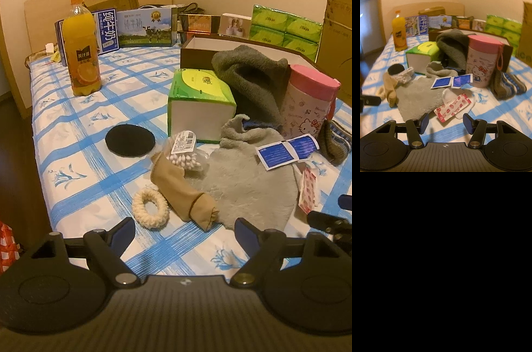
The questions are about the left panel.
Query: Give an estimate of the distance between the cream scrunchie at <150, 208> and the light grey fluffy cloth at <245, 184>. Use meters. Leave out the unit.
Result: 0.121
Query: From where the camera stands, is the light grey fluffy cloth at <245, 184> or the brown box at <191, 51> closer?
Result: light grey fluffy cloth
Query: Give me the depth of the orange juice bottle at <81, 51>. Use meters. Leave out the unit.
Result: 0.385
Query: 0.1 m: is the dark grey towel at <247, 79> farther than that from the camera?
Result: yes
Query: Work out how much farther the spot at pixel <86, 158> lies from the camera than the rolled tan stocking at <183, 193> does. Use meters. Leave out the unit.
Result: 0.085
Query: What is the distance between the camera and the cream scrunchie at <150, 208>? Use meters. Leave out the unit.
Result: 0.240
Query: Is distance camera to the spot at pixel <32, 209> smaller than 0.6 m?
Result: no
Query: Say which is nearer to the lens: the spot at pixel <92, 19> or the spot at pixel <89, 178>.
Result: spot at pixel <89, 178>
